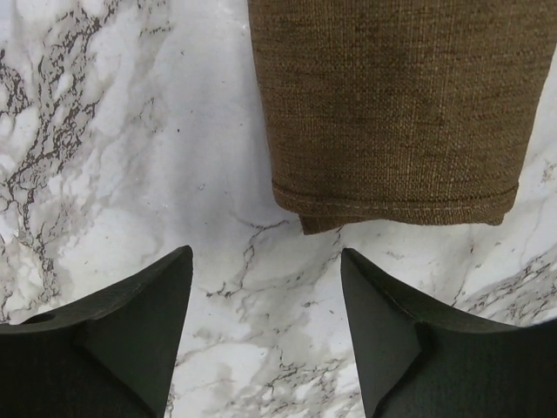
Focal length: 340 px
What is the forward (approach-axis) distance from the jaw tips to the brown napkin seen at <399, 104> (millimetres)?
Approx. 7 mm.
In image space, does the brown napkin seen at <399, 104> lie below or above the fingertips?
Above.
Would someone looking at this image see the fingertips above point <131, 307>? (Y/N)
Y.
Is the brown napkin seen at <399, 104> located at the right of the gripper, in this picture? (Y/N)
Y.
